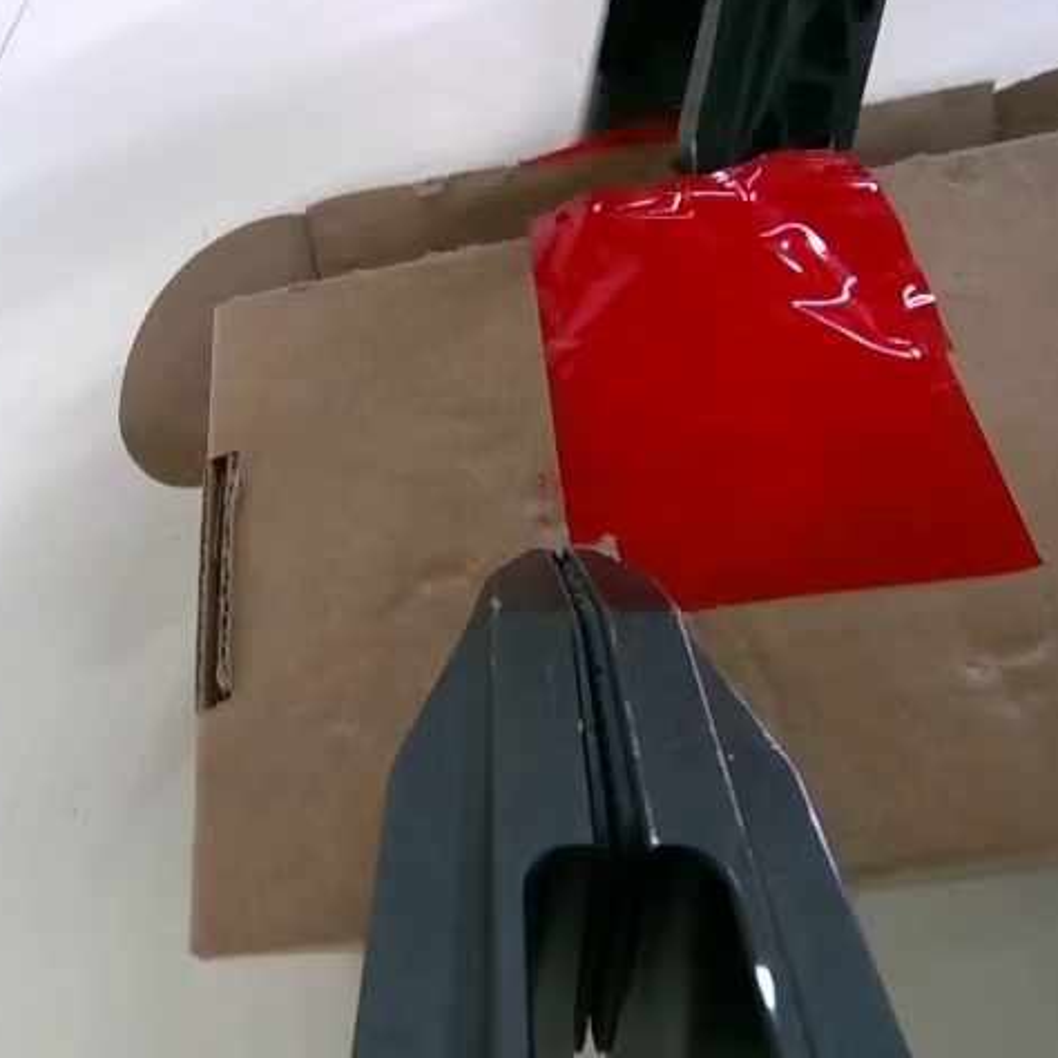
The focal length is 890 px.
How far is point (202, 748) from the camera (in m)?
0.103
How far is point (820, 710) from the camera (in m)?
0.093
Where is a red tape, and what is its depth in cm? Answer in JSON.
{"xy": [771, 371], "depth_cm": 10.8}
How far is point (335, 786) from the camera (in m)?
0.096
